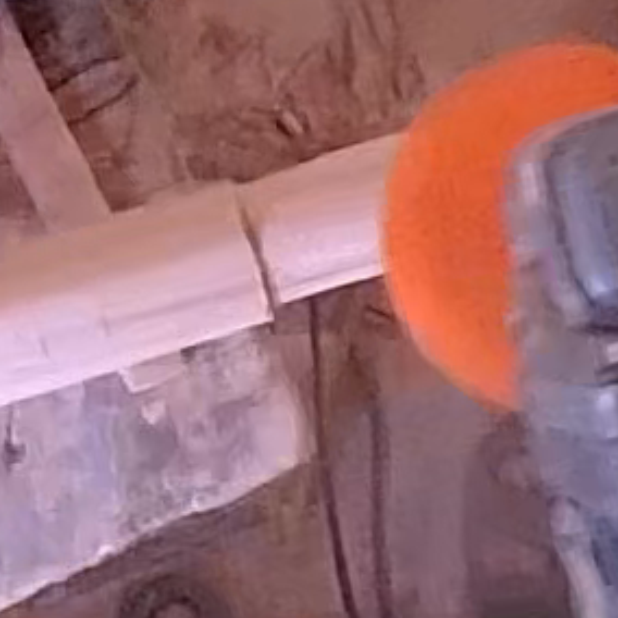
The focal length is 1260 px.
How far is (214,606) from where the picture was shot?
3.639ft

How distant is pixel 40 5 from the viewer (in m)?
0.41

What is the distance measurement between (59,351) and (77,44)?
125 mm

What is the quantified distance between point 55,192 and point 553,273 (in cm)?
19.0

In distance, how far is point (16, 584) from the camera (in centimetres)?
43.1

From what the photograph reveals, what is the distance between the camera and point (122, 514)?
0.43 metres

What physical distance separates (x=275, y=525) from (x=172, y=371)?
0.71 metres

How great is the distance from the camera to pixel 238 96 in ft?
3.59

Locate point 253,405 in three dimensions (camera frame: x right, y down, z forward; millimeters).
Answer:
(-19, 32, 430)

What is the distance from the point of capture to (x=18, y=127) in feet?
1.34

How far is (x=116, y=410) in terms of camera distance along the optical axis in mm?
426

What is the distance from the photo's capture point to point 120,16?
1.06 metres

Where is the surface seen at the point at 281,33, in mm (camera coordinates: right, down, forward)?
(-23, -242, 1096)

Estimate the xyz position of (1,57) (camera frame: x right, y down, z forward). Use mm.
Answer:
(-102, -83, 405)

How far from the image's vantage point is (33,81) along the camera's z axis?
409 mm
